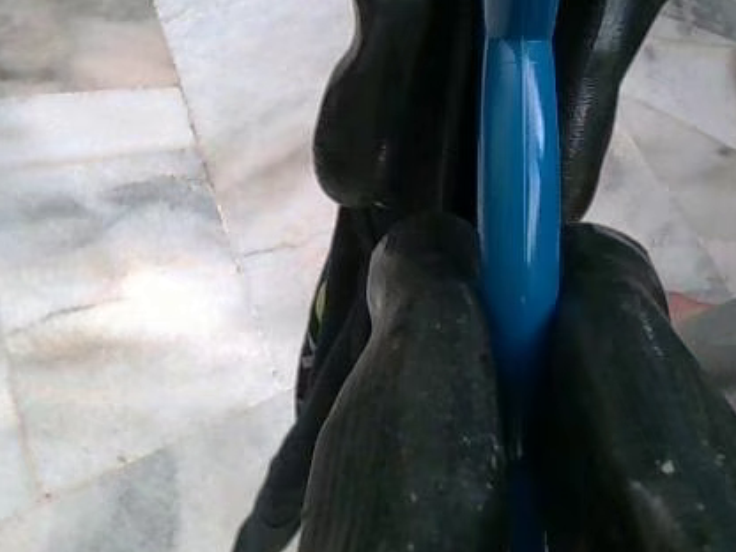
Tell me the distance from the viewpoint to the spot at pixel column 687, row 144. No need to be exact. Roughly 110 centimeters
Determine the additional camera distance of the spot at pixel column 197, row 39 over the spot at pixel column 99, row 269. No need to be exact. Roughly 17 centimeters
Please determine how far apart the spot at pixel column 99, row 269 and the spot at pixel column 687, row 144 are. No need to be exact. Roughly 88 centimeters
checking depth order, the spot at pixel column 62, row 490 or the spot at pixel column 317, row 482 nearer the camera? The spot at pixel column 317, row 482
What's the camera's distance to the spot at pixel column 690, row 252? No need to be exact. Roughly 101 centimeters
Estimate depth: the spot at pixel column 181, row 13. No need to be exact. Roughly 112 centimeters
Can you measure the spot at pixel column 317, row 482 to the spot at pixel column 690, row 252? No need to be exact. Roughly 106 centimeters
